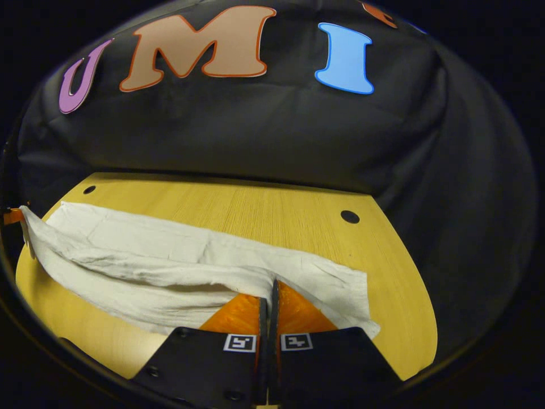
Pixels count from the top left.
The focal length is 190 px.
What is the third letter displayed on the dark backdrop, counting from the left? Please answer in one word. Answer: I
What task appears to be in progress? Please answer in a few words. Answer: Folding or handling a cloth
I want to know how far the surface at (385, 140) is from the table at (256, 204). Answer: Close to 43.8 centimeters.
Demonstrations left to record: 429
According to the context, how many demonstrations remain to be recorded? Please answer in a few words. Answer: 429 demonstrations
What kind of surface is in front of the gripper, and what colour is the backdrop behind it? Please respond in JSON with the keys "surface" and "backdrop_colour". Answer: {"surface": "table", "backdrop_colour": "black"}
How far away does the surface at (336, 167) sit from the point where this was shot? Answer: 49.4 centimeters from the camera.
